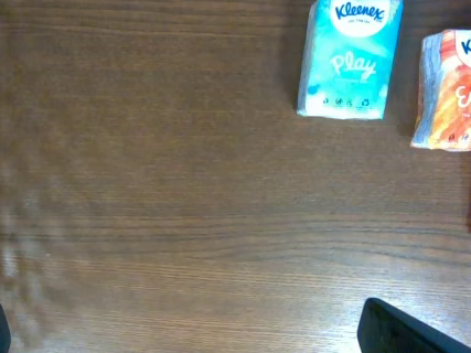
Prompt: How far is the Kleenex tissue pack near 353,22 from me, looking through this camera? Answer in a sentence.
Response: That's 226 mm.

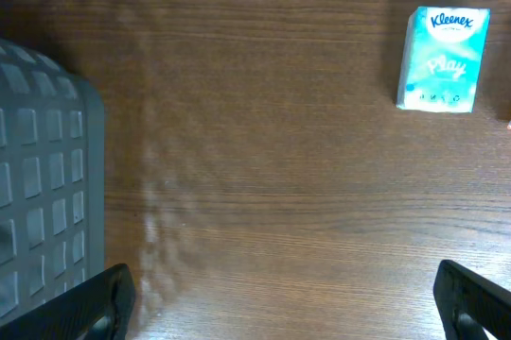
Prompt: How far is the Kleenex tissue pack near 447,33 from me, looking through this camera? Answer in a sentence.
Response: That's 226 mm.

